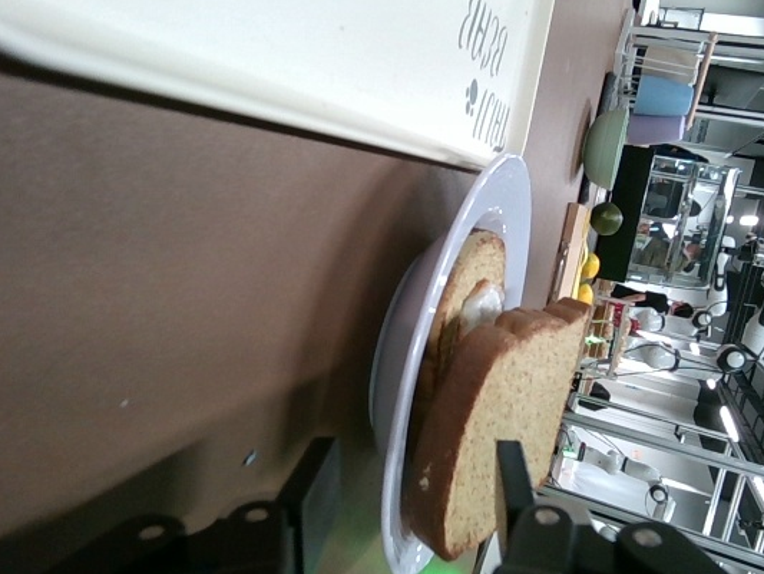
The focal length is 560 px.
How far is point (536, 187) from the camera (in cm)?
55.7
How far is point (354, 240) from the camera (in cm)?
20.5
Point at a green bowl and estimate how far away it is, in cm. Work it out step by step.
Pixel: (605, 141)
Endpoints: (593, 182), (612, 111)
Span in the image = √((612 - 593)² + (182 - 111)²) = 73 px
Real span ≈ 11.5 cm
Depth = focal length · real span / span in the image = 560 · 11.5 / 73 = 88.2 cm
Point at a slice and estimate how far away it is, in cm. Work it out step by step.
Pixel: (506, 386)
Endpoints: (455, 557), (523, 311)
Span in the image = √((523 - 455)² + (557 - 311)²) = 255 px
Real span ≈ 11.1 cm
Depth = focal length · real span / span in the image = 560 · 11.1 / 255 = 24.4 cm
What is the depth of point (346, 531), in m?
0.261
